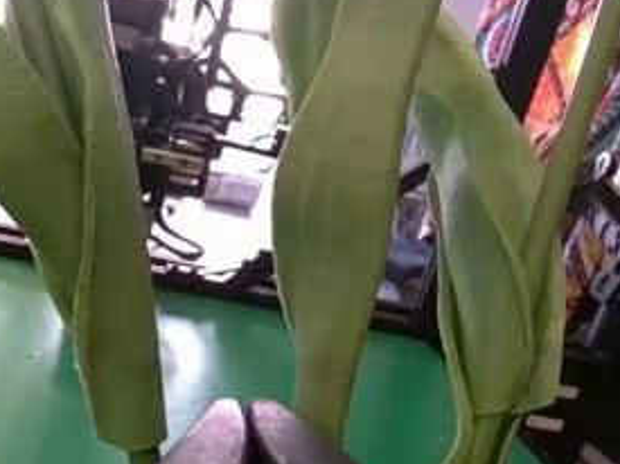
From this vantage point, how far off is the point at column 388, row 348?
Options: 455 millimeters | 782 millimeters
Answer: 782 millimeters
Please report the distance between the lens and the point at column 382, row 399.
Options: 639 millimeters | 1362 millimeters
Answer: 639 millimeters
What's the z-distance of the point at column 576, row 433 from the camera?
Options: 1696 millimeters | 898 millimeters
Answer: 898 millimeters
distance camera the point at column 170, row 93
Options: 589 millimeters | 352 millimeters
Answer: 589 millimeters
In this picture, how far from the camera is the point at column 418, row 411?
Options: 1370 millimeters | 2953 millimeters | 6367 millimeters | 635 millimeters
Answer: 635 millimeters
